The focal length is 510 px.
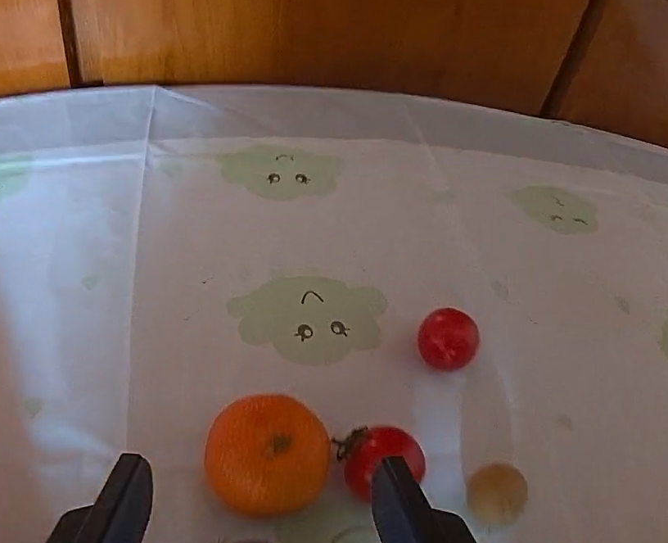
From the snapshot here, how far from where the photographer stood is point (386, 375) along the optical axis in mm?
196

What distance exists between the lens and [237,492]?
13.3 cm

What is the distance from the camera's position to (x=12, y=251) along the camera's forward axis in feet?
0.636

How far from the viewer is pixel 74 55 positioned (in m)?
0.292

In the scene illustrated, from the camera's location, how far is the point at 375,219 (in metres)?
0.253

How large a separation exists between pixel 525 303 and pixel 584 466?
8.5cm

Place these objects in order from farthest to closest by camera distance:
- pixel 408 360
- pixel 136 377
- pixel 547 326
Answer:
1. pixel 547 326
2. pixel 408 360
3. pixel 136 377

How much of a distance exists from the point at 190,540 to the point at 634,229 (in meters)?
0.337

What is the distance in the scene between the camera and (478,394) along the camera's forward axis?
200mm

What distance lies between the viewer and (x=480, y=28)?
340mm

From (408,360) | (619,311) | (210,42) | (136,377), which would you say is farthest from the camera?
(210,42)

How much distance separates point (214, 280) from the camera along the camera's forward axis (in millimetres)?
207

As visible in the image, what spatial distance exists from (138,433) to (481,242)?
0.634 ft

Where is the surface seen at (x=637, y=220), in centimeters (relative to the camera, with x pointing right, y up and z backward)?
(22.6, 4.3, -32.4)

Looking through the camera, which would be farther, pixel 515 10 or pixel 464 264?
pixel 515 10

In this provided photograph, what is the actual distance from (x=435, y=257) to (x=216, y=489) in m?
0.155

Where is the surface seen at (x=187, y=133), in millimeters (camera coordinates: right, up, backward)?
(-81, 80, -270)

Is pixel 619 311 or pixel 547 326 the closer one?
pixel 547 326

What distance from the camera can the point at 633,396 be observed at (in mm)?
219

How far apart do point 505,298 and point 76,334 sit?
19.5cm

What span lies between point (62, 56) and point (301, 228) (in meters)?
0.217

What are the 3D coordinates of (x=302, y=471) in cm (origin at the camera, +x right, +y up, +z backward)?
(-0.8, -5.7, -13.7)

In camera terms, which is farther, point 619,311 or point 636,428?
point 619,311
